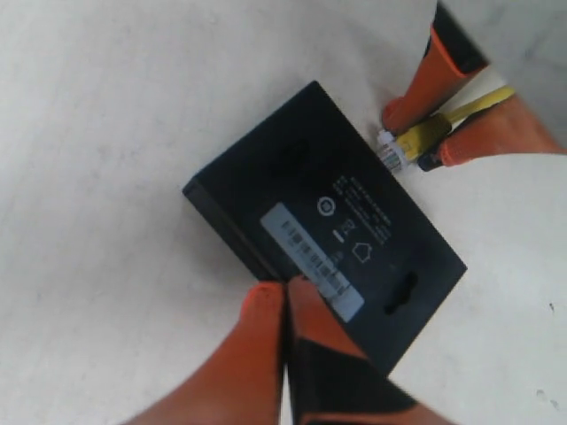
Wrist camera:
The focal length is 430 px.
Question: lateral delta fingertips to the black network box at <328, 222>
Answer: 1.2 cm to the right.

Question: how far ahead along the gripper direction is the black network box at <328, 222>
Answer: Roughly 1.7 cm.

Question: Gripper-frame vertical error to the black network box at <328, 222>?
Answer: 1.8 cm up.

